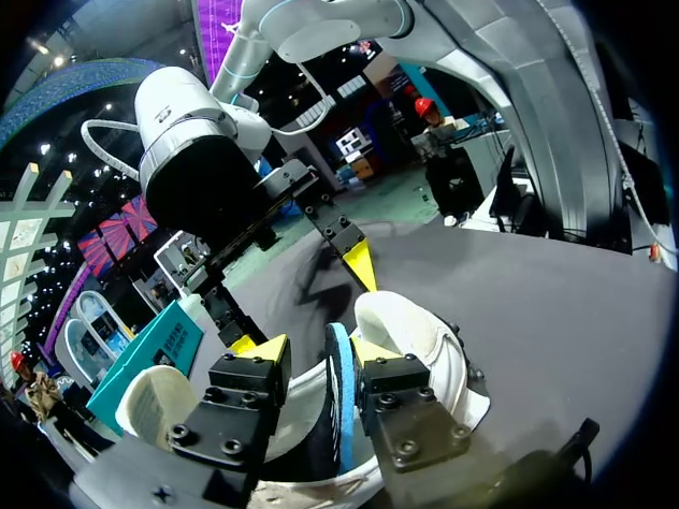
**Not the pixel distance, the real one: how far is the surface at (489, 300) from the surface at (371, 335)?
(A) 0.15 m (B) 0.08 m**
A

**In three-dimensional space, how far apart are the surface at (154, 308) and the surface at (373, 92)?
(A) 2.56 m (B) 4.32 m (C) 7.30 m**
C

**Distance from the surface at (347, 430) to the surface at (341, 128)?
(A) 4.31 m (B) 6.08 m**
B

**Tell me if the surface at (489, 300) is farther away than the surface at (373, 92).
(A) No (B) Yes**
A

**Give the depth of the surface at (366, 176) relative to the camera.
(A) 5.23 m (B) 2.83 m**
A

